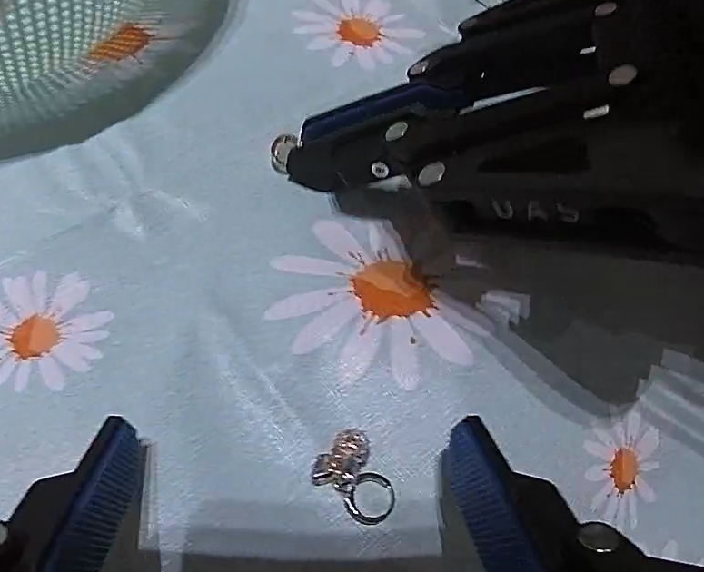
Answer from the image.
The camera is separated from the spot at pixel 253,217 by seventeen centimetres.
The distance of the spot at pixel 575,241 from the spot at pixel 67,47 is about eighteen centimetres.
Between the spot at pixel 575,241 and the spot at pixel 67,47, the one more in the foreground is the spot at pixel 575,241.
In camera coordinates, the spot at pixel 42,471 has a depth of twelve centimetres.
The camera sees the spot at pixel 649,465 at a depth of fifteen centimetres.
